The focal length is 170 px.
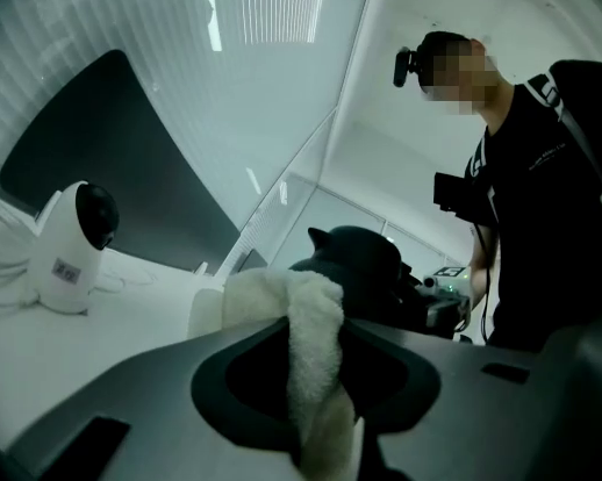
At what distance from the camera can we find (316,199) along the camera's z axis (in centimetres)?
219.0

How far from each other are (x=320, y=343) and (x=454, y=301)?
0.258 metres

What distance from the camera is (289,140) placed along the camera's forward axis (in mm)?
852

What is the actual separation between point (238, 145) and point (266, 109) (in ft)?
0.565

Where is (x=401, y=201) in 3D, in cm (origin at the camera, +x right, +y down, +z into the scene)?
(120.8, -46.4, 189.5)

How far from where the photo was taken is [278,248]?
6.573 feet

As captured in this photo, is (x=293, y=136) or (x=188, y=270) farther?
(x=293, y=136)

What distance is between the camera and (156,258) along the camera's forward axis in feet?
1.356

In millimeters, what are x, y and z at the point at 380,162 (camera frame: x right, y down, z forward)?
(855, -847, 1681)

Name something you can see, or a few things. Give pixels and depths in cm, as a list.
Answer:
- cloth (314, 336): 8.3 cm

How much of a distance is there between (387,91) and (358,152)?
2.377ft

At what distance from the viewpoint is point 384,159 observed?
163.1 centimetres

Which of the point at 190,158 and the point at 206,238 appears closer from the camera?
the point at 190,158

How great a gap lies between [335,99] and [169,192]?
1.301 m

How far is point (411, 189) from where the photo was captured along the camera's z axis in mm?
1707

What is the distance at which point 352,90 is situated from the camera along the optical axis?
1195 millimetres

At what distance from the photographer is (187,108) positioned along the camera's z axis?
0.288m
